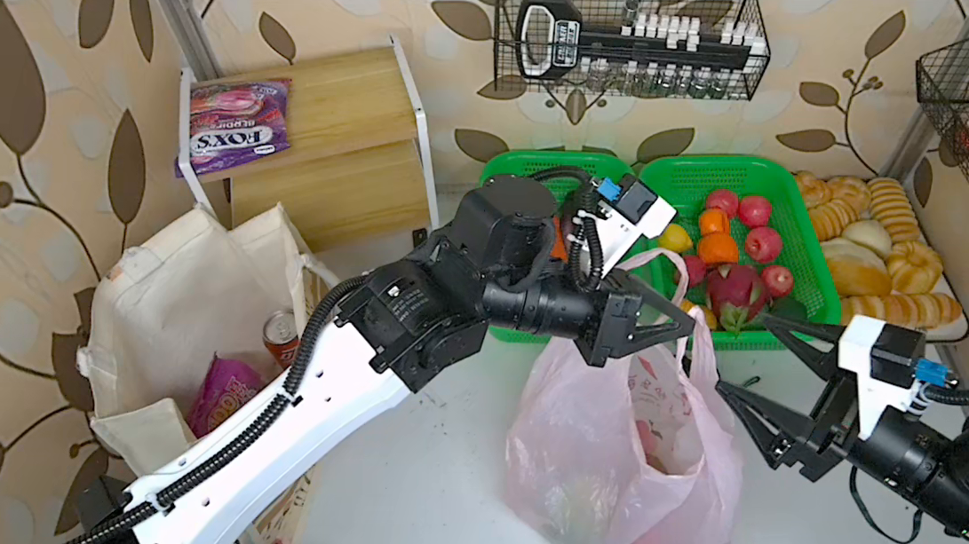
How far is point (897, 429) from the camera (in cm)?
48.2
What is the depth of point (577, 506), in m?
0.76
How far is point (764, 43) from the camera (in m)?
0.84
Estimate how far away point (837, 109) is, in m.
1.12
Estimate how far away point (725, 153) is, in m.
1.21
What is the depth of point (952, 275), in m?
1.07
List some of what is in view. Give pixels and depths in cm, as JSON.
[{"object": "cream canvas tote bag", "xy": [194, 298], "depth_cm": 81.6}, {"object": "pink dragon fruit", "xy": [735, 293], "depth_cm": 96.4}, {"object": "purple Fox's candy bag", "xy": [232, 122], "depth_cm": 81.4}, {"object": "orange fruit", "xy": [715, 224], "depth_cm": 111.4}, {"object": "white wooden shelf rack", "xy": [356, 169], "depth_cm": 103.8}]
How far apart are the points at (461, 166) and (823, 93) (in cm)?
63.8
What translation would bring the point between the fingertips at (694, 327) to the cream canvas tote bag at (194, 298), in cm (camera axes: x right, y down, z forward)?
-56.2, -0.9, 25.3
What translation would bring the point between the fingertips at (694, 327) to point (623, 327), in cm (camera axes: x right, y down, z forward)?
-6.9, -0.8, -6.4
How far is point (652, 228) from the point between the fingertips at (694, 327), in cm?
10.4
